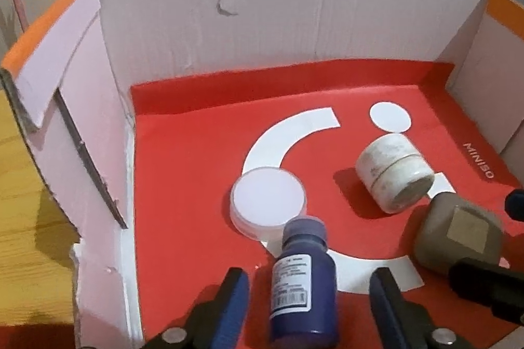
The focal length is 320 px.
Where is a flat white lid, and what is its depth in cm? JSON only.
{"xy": [269, 201], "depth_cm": 15.6}
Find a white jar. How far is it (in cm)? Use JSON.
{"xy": [393, 172], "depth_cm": 15.9}
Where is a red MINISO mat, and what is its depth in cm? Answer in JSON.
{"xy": [183, 167], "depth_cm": 17.5}
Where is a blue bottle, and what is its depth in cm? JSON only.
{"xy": [303, 292], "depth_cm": 11.2}
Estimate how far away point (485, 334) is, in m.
0.13
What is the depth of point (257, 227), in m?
0.15
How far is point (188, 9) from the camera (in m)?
0.15
